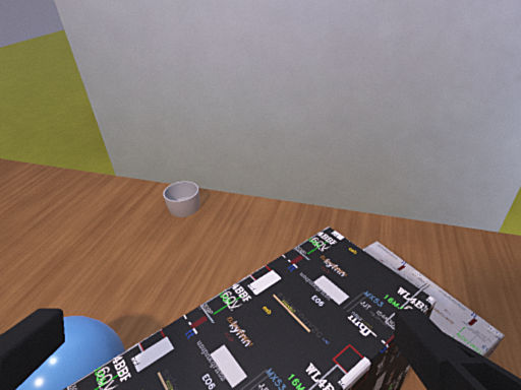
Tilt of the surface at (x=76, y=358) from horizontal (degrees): 36 degrees
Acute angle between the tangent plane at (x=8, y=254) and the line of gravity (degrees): 90 degrees
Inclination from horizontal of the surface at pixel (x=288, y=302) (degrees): 0 degrees
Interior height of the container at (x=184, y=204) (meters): 0.020 m
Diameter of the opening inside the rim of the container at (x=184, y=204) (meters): 0.035 m
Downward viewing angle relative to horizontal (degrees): 36 degrees
